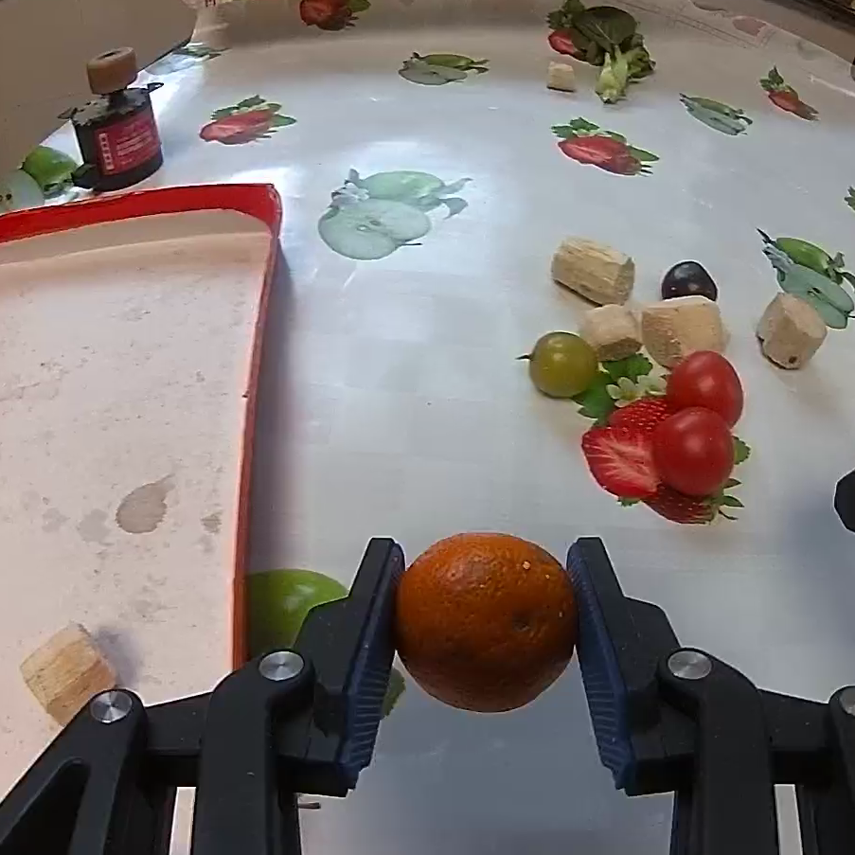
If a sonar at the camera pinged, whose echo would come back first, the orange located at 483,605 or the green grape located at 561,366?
the orange
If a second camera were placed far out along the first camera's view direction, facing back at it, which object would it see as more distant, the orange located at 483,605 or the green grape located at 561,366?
the orange
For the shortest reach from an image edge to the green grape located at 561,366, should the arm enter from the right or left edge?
right
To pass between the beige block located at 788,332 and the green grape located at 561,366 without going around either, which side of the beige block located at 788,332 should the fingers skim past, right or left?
left
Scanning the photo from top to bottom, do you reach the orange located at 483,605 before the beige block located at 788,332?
no
